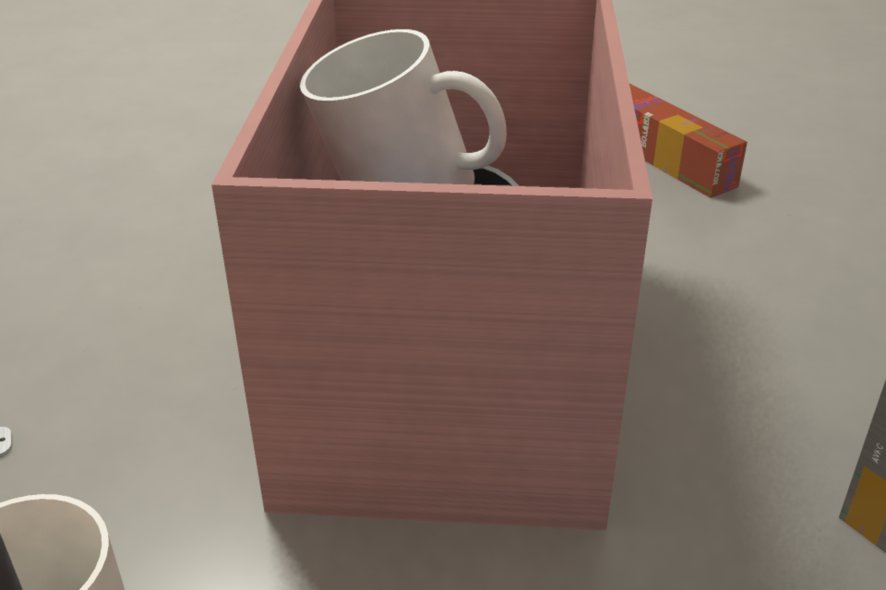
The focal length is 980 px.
measured distance the mug located at (x=396, y=112) to pixel (x=700, y=102): 0.582 m
Distance (pixel (x=299, y=283), pixel (x=302, y=403)): 0.079 m
camera range to the mug located at (x=396, y=112): 0.548 m
pixel (x=700, y=102) rearward offset from pixel (x=422, y=90): 0.484 m
